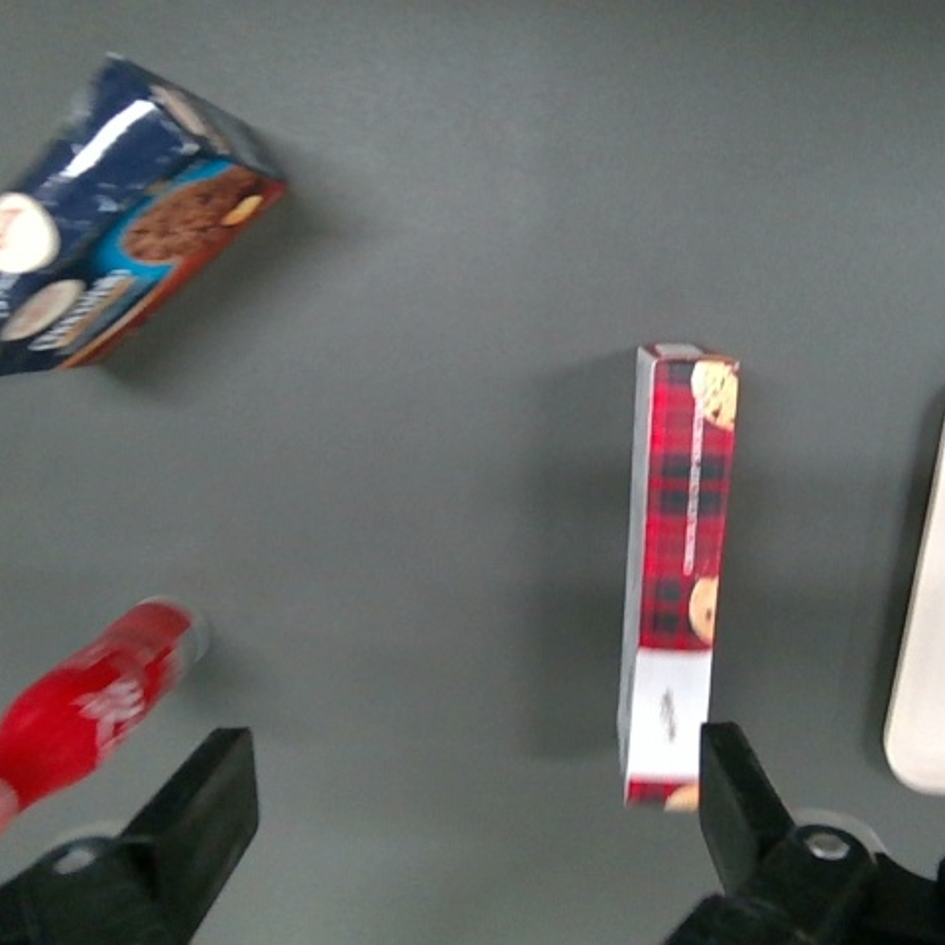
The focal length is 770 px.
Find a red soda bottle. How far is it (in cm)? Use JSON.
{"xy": [58, 725], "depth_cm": 33.6}
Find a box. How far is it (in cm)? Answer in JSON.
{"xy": [678, 573], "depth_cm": 36.2}
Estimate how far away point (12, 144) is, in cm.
39.6
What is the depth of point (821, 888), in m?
0.093
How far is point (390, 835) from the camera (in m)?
0.503
